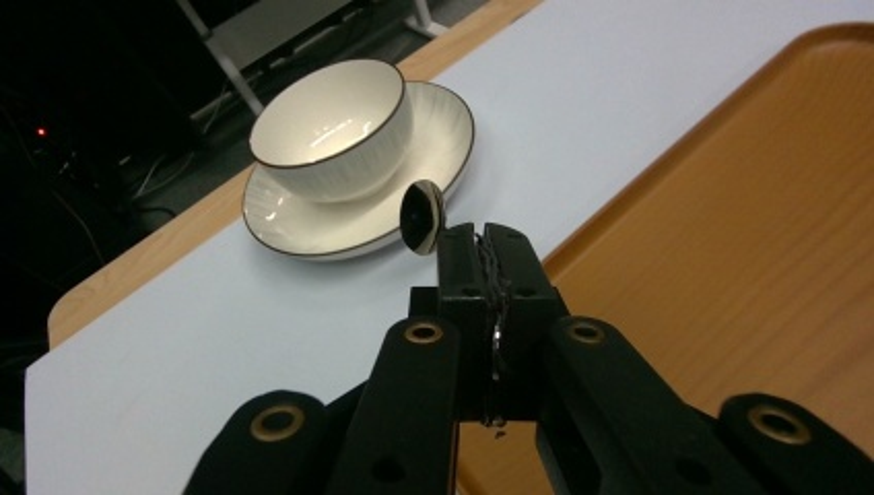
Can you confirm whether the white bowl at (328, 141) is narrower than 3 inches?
no
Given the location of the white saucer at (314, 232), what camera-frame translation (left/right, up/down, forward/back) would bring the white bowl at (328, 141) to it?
left by 0.1 inches / down by 2.8 inches / back by 1.1 inches
